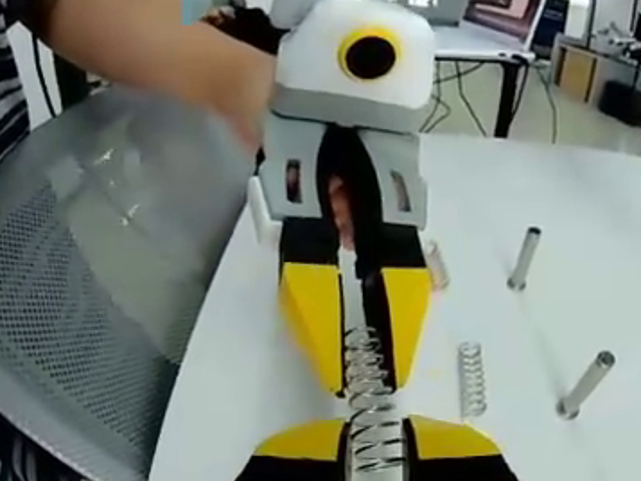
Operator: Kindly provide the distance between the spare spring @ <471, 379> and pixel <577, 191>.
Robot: Approx. 0.368 m.
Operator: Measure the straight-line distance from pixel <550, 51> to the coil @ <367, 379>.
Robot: Approx. 6.206 m.
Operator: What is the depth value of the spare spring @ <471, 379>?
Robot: Approx. 0.219 m.
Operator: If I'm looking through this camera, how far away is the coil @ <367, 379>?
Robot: Approx. 0.128 m.
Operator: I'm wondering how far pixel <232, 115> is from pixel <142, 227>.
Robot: Approx. 0.145 m.
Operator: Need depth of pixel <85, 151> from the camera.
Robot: Approx. 0.268 m.
